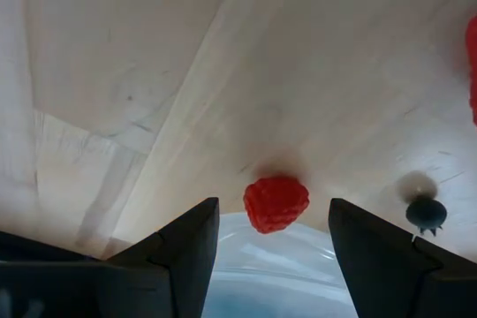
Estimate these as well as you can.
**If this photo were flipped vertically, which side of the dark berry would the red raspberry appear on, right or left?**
left

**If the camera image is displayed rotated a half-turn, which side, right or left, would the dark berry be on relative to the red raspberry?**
left

